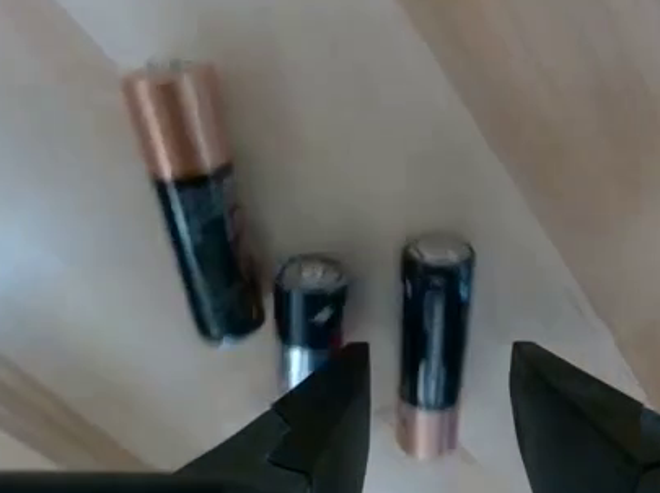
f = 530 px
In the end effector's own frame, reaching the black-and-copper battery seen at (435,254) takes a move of 0.2 cm left, 2.6 cm up and 0.3 cm back.
